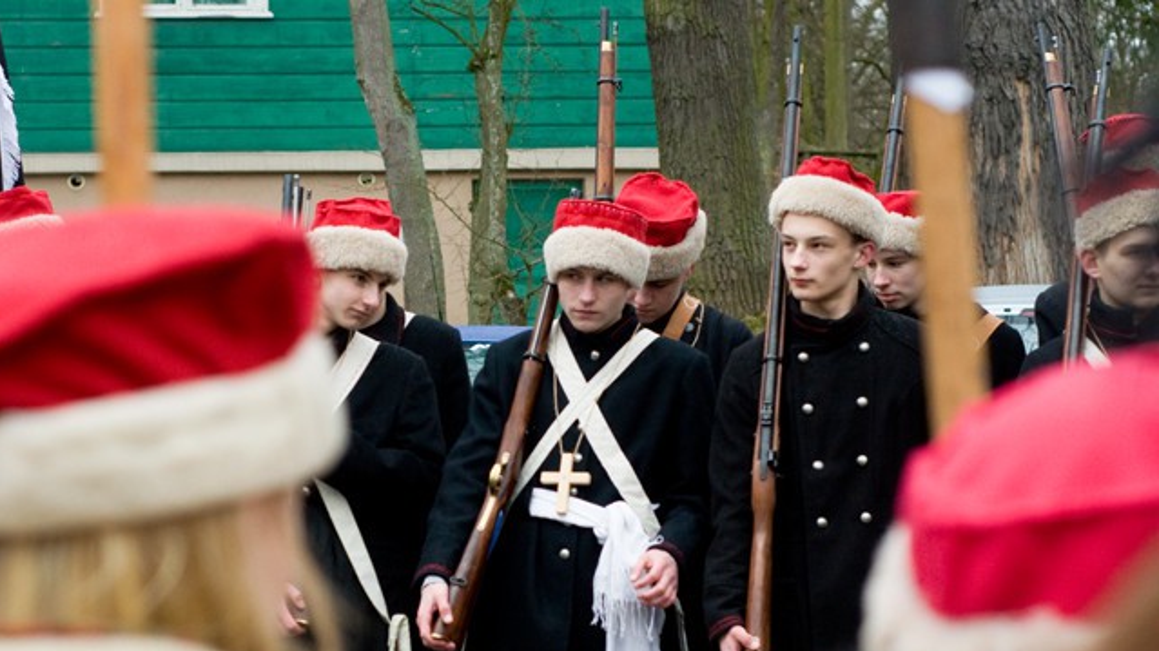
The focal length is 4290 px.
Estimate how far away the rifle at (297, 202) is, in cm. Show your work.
Opposite edges: (297, 174), (296, 222)
Physical size ≈ 15.7 cm
Size in pixels = √((297 − 296)² + (222 − 174)²) = 48 px
Distance from the camera = focal length × physical size ÷ size in pixels = 4290 × 15.7 ÷ 48 = 1403.2 cm
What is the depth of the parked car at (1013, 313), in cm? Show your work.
Opposite edges: (977, 288), (1048, 288)
Physical size ≈ 26.6 cm
Size in pixels = 1048 − 977 = 71 px
Distance from the camera = focal length × physical size ÷ size in pixels = 4290 × 26.6 ÷ 71 = 1607.2 cm
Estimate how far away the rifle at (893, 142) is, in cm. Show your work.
Opposite edges: (901, 80), (884, 193)
Physical size ≈ 36.1 cm
Size in pixels = √((901 − 884)² + (193 − 80)²) = 114 px
Distance from the camera = focal length × physical size ÷ size in pixels = 4290 × 36.1 ÷ 114 = 1358.5 cm
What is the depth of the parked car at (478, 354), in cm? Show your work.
Opposite edges: (469, 382), (529, 327)
Physical size ≈ 39.7 cm
Size in pixels = √((529 − 469)² + (382 − 327)²) = 81 px
Distance from the camera = focal length × physical size ÷ size in pixels = 4290 × 39.7 ÷ 81 = 2102.6 cm
